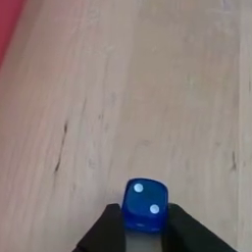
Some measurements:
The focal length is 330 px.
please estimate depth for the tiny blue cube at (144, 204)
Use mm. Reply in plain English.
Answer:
The tiny blue cube at (144, 204) sits 99 mm from the camera.
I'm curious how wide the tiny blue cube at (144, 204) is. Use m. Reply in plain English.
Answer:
The tiny blue cube at (144, 204) has a width of 0.014 m.
